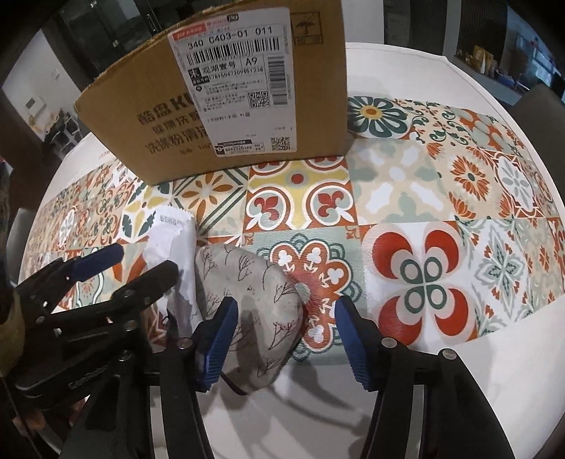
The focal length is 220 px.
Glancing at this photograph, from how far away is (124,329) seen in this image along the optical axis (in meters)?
0.070

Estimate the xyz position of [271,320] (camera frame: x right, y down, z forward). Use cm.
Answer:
(-0.8, 4.5, 12.1)

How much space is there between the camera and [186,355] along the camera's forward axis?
0.223ft

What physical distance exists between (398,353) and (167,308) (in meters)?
0.157

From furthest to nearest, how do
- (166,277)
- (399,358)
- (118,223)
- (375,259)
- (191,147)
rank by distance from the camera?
1. (118,223)
2. (191,147)
3. (375,259)
4. (166,277)
5. (399,358)

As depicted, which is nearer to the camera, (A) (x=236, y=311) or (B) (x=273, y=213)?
(A) (x=236, y=311)

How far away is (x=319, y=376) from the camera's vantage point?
0.121 m

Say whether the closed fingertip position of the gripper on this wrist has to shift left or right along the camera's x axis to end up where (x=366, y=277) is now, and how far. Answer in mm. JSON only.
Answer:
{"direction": "right", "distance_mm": 54}

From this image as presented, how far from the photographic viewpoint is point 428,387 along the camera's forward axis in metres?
0.055

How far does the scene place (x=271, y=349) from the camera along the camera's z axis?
0.118 meters

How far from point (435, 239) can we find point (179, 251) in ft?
0.636

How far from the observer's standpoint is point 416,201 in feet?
0.508

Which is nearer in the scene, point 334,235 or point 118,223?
point 334,235

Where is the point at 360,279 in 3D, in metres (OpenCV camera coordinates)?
(0.051, 0.024, 0.141)

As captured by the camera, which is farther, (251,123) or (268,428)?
(251,123)

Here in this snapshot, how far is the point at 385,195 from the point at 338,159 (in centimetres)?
5.4

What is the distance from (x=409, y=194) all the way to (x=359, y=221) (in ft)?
0.177

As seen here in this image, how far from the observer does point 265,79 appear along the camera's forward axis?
4.39 inches

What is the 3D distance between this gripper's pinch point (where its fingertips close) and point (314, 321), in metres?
0.024

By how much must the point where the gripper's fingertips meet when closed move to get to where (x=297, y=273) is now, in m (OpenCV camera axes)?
(0.007, -0.015, 0.021)

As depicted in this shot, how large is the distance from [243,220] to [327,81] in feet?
0.411

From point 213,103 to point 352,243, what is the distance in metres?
0.144

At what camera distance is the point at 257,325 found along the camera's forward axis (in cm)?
12.4

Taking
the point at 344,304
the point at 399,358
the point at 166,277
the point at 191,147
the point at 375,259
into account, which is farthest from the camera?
the point at 191,147

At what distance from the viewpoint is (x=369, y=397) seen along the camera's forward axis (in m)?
0.109

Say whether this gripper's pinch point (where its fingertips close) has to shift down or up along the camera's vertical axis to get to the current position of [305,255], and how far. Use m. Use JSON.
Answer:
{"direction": "up", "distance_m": 0.028}

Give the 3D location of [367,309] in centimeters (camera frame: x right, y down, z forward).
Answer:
(5.4, 4.3, 13.2)
